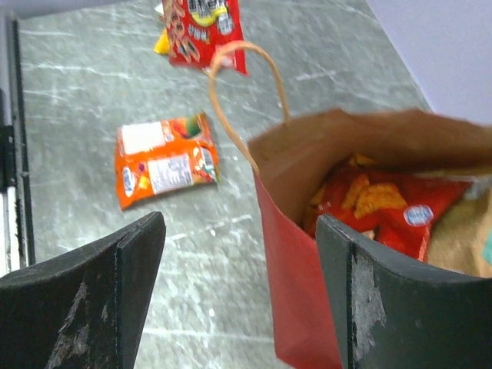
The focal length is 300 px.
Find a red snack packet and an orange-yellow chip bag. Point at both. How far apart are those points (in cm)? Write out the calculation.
Red snack packet: at (393, 207), depth ≈ 31.0 cm
Orange-yellow chip bag: at (164, 155), depth ≈ 46.2 cm
Gap across the image ≈ 28.7 cm
Depth gap = 46.2 - 31.0 = 15.2 cm
Straight-line distance = √(gap across the image² + depth gap²) = √(28.7² + 15.2²) = 32.5 cm
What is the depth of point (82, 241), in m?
0.44
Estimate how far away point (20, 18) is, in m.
0.60
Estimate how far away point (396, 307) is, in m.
0.07
